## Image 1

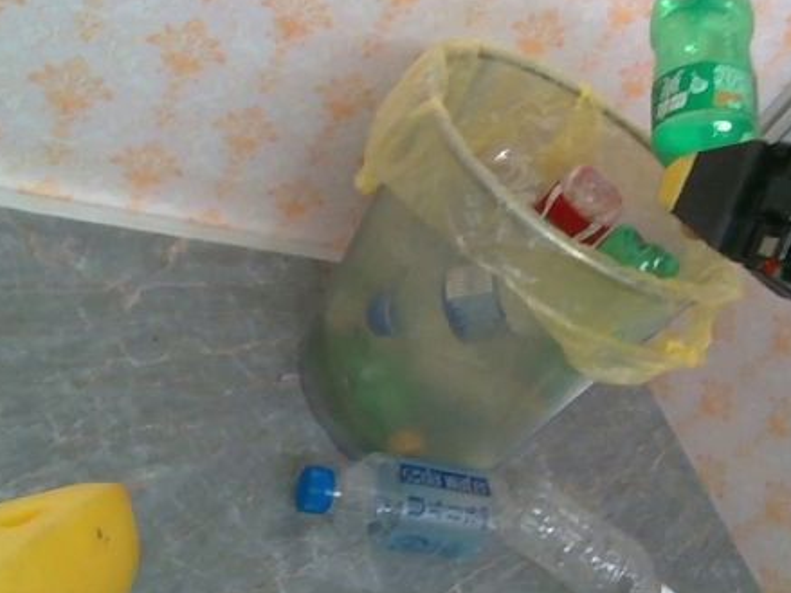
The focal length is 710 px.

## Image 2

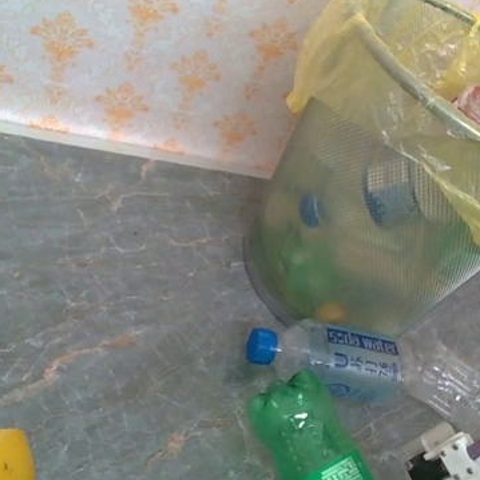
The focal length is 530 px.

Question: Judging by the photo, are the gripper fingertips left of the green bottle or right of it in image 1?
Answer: left

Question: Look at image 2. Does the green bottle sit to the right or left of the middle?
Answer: right

